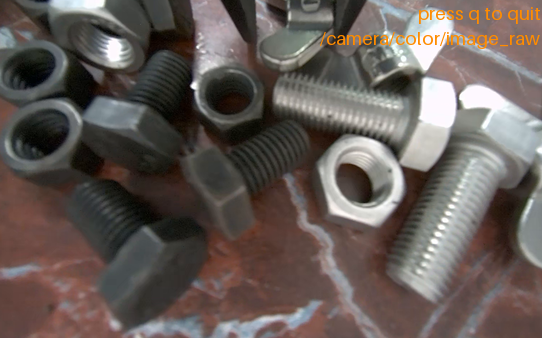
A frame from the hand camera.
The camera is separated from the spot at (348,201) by 6.4 cm.
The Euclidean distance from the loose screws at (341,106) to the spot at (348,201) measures 2.6 cm.
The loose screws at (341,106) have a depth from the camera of 6.9 cm.
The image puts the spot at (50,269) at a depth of 7.0 cm.
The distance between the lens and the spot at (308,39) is 8.4 cm.
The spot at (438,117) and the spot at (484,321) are 5.6 cm apart.
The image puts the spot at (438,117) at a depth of 5.8 cm.
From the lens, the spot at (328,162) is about 6.7 cm away.
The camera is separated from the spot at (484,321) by 6.5 cm.
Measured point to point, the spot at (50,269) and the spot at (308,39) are 10.0 cm apart.
